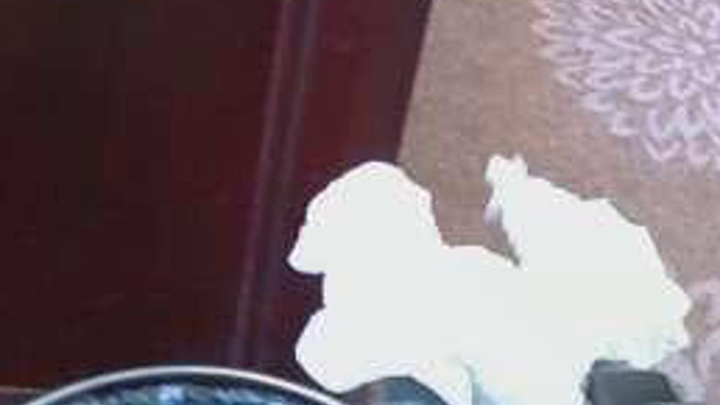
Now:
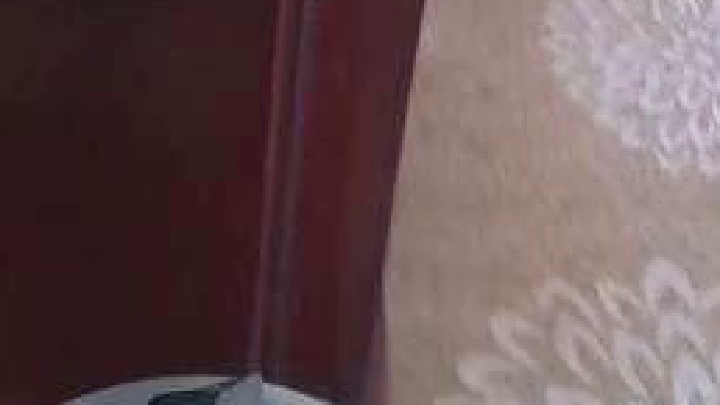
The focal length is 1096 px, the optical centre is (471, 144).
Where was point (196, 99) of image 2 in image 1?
[194, 67]
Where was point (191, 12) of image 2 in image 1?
out of view
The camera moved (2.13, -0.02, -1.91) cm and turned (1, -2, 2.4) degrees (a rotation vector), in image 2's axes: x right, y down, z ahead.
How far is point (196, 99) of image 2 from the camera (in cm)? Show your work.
Same point in image 1: (194, 67)
Lens distortion: small
Corrected for the turn = (194, 67) rotated by (-1, 2, -2.4) degrees = (232, 98)
Disparity in x = 232 - 196 = 36 px
Pixels from centre = 232 - 471 = -239 px
Depth = (focal length · move right - pixels from centre · move ahead) / disparity = (1096 · 2.13 - (-239) · (-1.91)) / 36 = (2334.48 - 456.49) / 36 = 1877.99 / 36 = 52.2 cm
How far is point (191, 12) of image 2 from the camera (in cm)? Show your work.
Same point in image 1: out of view, so can't triangulate
Depth ≈ 48.5 cm
